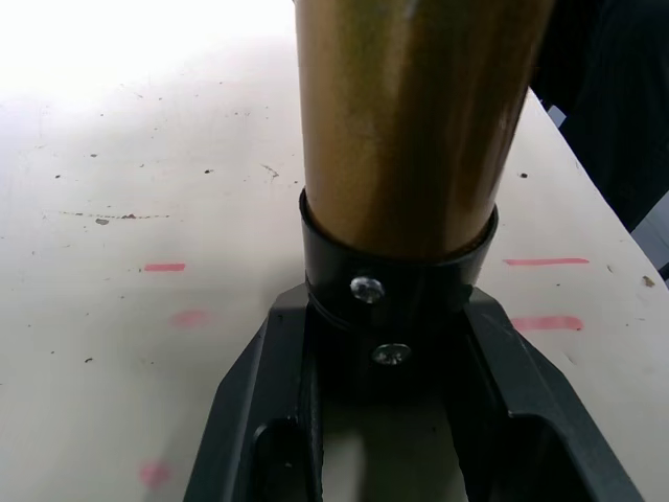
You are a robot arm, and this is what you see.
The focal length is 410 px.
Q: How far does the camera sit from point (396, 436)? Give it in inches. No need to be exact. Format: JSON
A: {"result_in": 3}
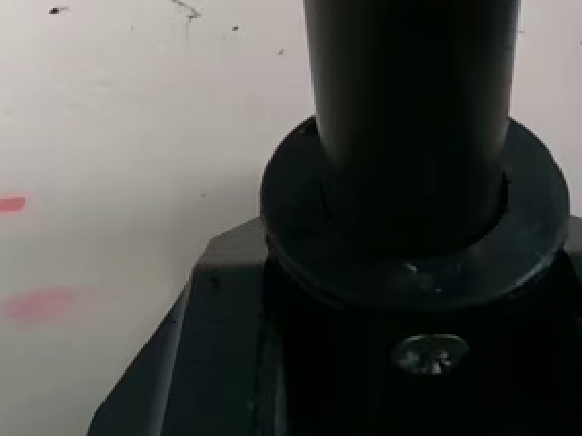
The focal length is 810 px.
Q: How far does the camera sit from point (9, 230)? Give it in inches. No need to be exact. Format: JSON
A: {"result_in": 4}
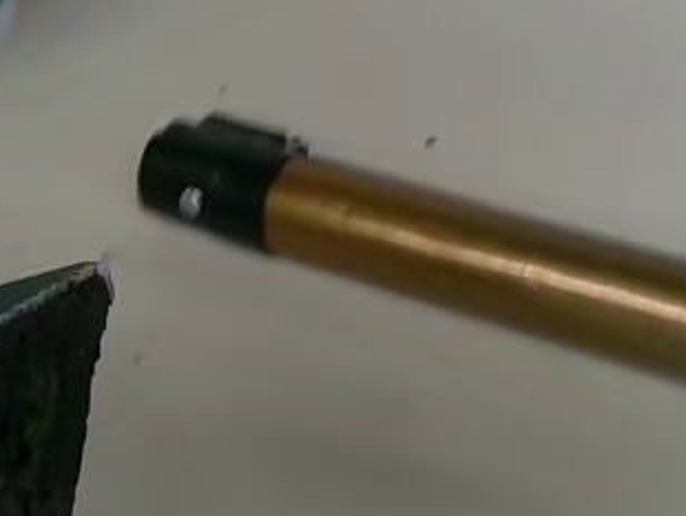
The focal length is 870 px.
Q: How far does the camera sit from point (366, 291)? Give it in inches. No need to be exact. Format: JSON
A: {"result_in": 9}
